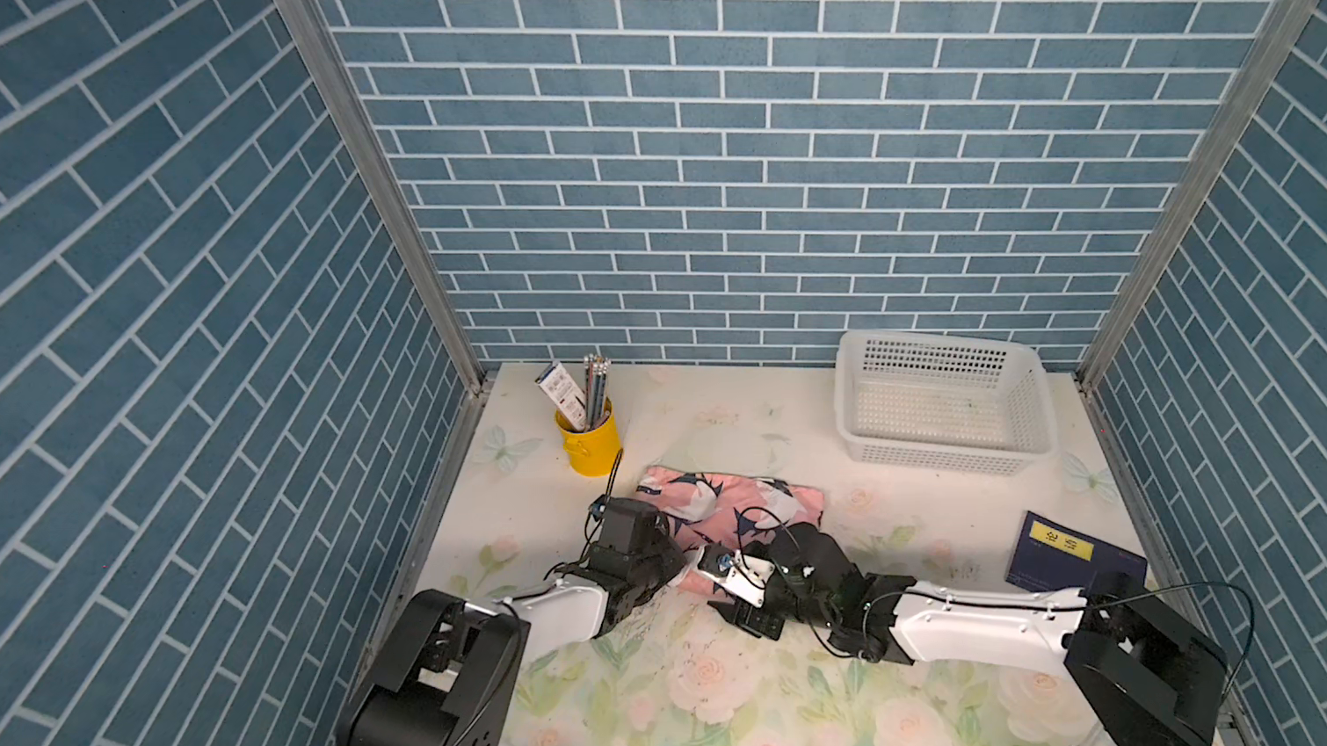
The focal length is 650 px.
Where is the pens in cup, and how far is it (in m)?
(595, 370), 0.996 m
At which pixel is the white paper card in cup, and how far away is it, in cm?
(553, 380), 98.4 cm
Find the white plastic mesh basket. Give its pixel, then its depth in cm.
(930, 403), 119.0 cm
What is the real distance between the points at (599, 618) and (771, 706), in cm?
31.0
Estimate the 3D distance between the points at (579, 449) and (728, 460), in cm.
24.8
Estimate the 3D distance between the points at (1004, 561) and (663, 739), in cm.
55.5
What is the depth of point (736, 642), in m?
0.90
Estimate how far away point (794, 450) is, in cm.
111.7
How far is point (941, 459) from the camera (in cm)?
103.8
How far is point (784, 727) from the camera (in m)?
0.83
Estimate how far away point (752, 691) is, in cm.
86.4
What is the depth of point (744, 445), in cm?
113.6
